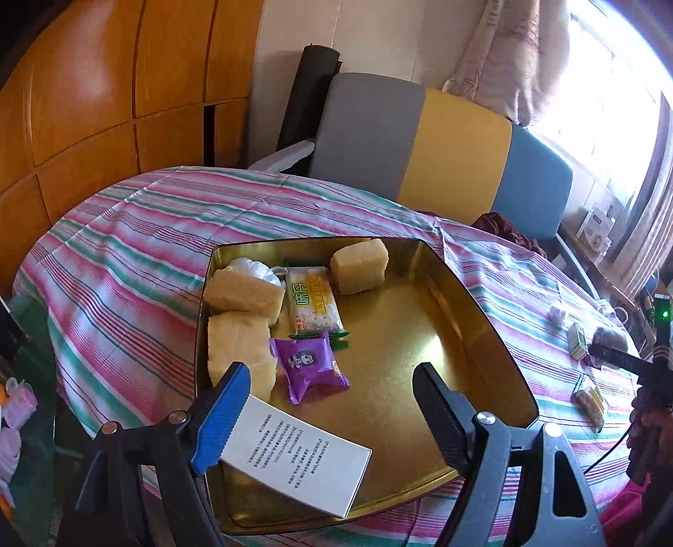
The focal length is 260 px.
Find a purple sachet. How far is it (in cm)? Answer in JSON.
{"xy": [307, 361], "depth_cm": 20.5}
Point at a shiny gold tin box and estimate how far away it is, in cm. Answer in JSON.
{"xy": [421, 316], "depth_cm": 30.9}
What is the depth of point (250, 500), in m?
0.145
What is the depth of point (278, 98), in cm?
106.0
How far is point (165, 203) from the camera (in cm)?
43.4
